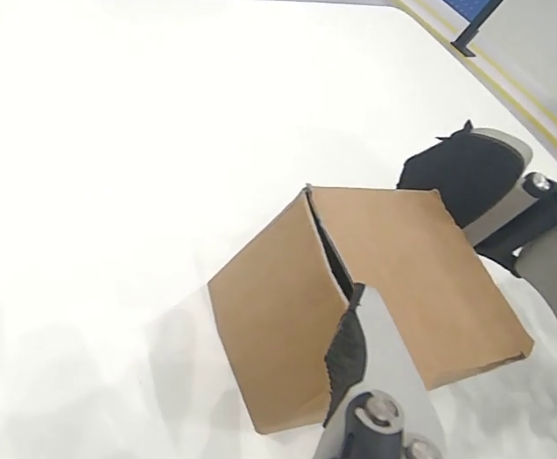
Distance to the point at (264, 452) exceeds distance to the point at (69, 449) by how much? 0.047 m.
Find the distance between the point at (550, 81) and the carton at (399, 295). 3.189 m.
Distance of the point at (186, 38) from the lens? 0.355 m.
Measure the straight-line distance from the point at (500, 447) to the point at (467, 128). 0.188 m.
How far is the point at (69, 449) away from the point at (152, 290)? 0.083 m.
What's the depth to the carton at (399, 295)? 0.163 m.
